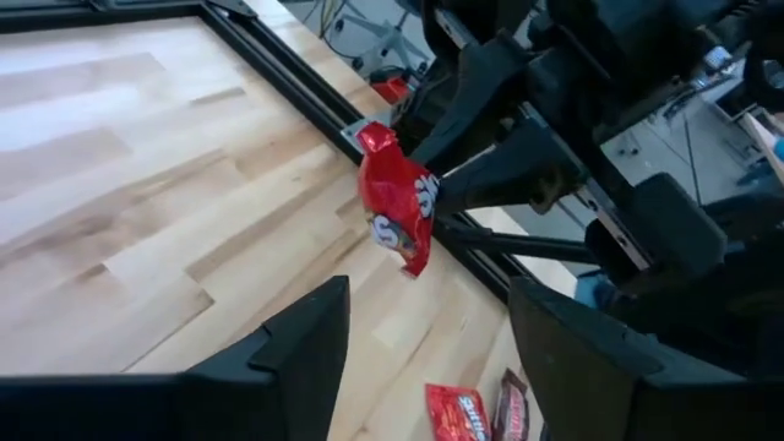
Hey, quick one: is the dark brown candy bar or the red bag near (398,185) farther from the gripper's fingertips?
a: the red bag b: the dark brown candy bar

b: the dark brown candy bar

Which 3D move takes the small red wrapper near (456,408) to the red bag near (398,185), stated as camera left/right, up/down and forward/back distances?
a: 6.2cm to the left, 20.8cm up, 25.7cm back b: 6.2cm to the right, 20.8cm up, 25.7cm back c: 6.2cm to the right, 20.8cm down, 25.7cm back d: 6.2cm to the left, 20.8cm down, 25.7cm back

a: 6.2cm to the left, 20.8cm up, 25.7cm back

